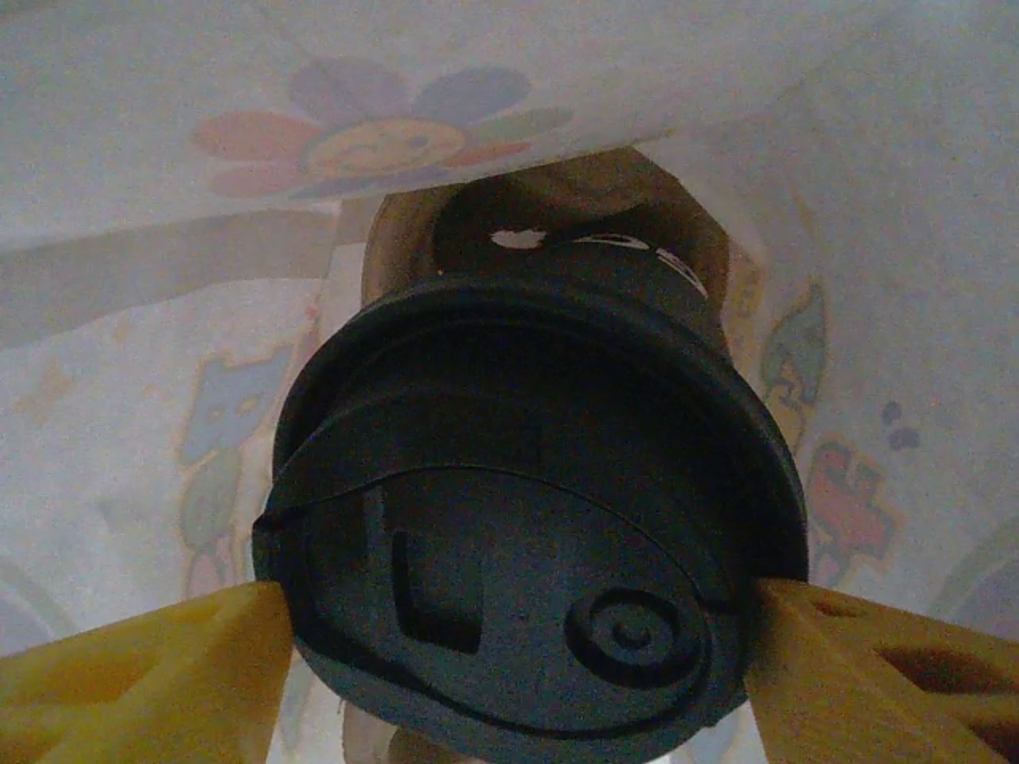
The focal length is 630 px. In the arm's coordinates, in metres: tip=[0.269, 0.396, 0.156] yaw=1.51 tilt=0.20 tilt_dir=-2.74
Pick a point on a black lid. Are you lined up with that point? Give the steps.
Black lid: pixel (532, 497)
Going straight down, the gripper lands at: (512, 620)
Offset right in the image ≈ 0.003 m
Offset up in the image ≈ 0.022 m
Image right, in the arm's axes = (cos(yaw), sin(yaw)) = (cos(1.51), sin(1.51)) = (0.061, 0.998)
Image up, in the arm's axes = (-sin(yaw), cos(yaw)) = (-0.998, 0.061)
Move = offset right · image right + offset up · image up = 0.003 · (0.061, 0.998) + 0.022 · (-0.998, 0.061) = (-0.022, 0.004) m
Goal = tip + move = (0.269, 0.396) + (-0.022, 0.004) = (0.247, 0.400) m
Distance to move = √((-0.022)² + 0.004²) = 0.022 m
Lined up (within 0.02 m)? 0.022 ≥ 0.02, so no
